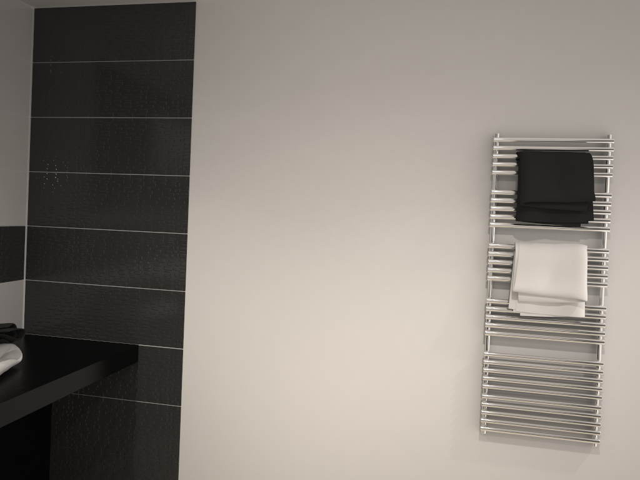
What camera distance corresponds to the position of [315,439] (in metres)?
2.56

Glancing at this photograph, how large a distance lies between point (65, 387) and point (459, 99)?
2.02 meters

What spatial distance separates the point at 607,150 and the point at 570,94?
11.1 inches

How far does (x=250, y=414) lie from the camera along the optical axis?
262 centimetres

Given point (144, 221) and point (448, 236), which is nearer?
point (448, 236)

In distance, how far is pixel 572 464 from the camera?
2.33 m

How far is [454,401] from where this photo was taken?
2.43 meters

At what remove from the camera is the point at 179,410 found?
269cm

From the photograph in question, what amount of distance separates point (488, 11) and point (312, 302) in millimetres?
1500

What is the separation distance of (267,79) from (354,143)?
20.3 inches

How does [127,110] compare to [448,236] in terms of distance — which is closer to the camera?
[448,236]

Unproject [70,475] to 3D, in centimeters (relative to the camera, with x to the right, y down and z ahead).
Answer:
(-127, 129, 282)

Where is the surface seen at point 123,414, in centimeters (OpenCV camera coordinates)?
(-98, 96, 276)

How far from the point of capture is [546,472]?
235cm

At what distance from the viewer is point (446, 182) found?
7.98ft

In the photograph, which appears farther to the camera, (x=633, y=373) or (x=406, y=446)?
(x=406, y=446)

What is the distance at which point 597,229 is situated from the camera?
2.27 m

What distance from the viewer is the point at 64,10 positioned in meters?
2.81

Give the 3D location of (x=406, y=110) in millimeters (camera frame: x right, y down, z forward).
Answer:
(385, -493, 2465)

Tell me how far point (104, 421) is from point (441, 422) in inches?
65.1

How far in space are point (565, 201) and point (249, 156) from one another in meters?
1.39
